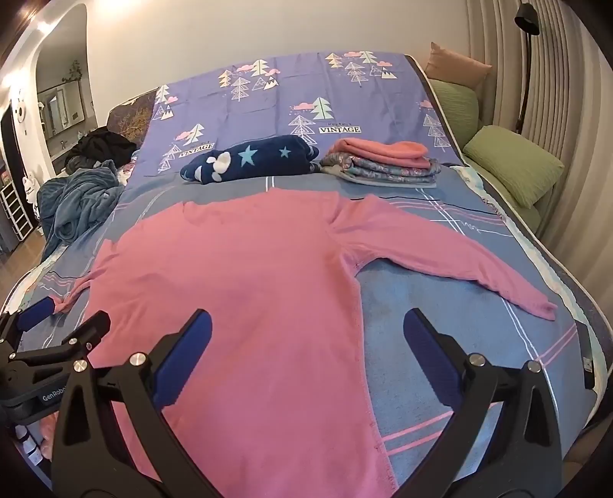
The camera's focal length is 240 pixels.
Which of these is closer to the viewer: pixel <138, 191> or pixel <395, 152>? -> Of the two, pixel <138, 191> and pixel <395, 152>, the one nearest the camera is pixel <395, 152>.
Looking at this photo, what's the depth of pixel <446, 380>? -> Pixel <446, 380> lies at roughly 6.2 centimetres from the camera.
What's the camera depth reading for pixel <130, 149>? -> Seen from the camera, pixel <130, 149> lies at a depth of 91.1 centimetres.
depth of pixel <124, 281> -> The camera's distance to pixel <124, 281> comes out to 26.6 centimetres.
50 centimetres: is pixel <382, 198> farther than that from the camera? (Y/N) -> N
